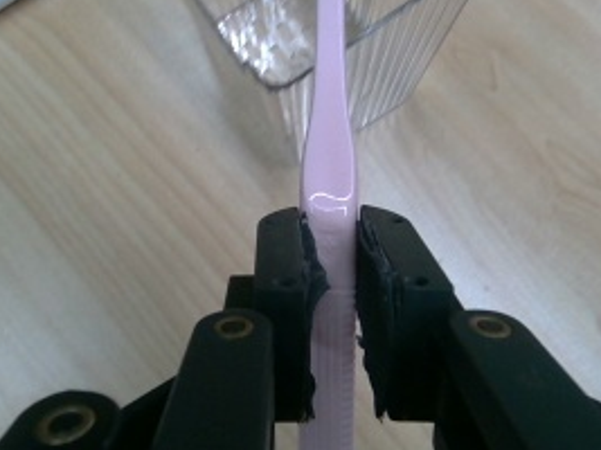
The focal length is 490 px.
Quick check: how far is pixel 129,149 from pixel 316,235 in millimetres?

~195 mm.

Depth to pixel 129,149, please. Answer in millimetres.

~262 mm.

Camera distance of pixel 316,235 in millimetres?

~99 mm.

How far away from the viewer does pixel 599,102 sit in millimetres?

~258 mm.

In this picture, how far from the camera is pixel 284,250 in millimetres?

~87 mm.

